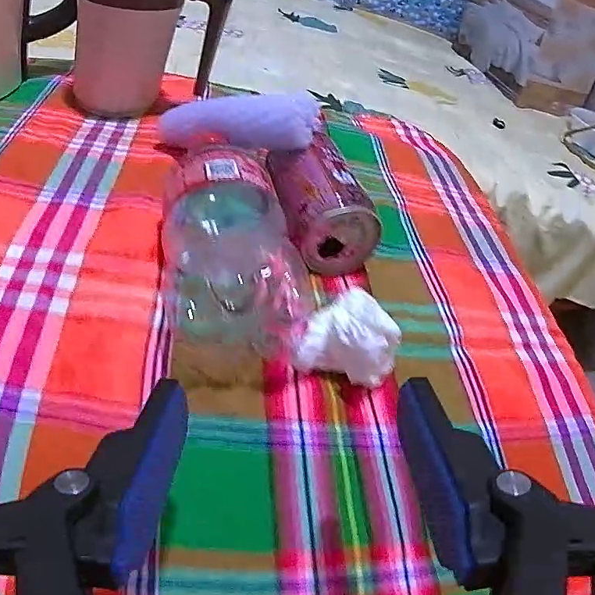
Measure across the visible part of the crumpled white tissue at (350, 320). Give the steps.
Physical size: about 3.9 cm
Edges: (337, 373), (359, 289)
Size in pixels = sqrt((359 - 337)^2 + (373 - 289)^2) = 87 px
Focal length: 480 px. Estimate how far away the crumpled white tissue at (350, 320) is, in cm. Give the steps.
Distance = focal length * physical size / size in pixels = 480 * 3.9 / 87 = 21.5 cm
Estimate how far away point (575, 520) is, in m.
0.067
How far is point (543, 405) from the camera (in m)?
0.242
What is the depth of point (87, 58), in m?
0.318
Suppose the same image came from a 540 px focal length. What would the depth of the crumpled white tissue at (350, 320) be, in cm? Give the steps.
Distance = focal length * physical size / size in pixels = 540 * 3.9 / 87 = 24.2 cm
